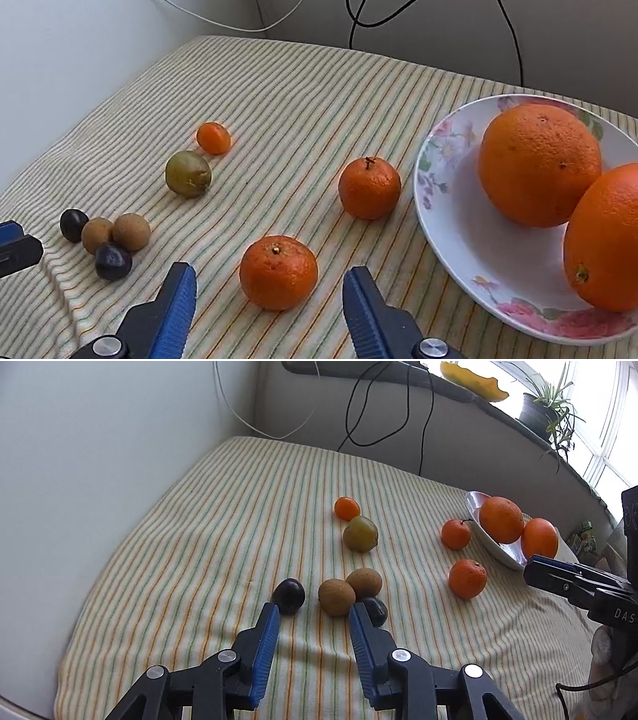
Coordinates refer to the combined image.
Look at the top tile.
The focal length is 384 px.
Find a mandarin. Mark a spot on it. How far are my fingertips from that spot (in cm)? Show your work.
Where the fingertips would meet: at (269, 283), depth: about 12.9 cm
Mandarin: at (279, 273), depth: about 17.7 cm
Ahead = object depth - fingertip depth = 17.7 - 12.9 = 4.8 cm
Right of the fingertips: about 0.5 cm
Down from the fingertips: about 0.8 cm
Distance = sqrt(ahead^2 + right^2 + down^2) = sqrt(4.8^2 + 0.5^2 + 0.8^2) = 4.9 cm
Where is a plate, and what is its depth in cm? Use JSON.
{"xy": [449, 171], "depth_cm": 20.9}
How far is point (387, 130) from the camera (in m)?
0.278
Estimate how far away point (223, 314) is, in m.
0.200
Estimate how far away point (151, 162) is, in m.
0.318
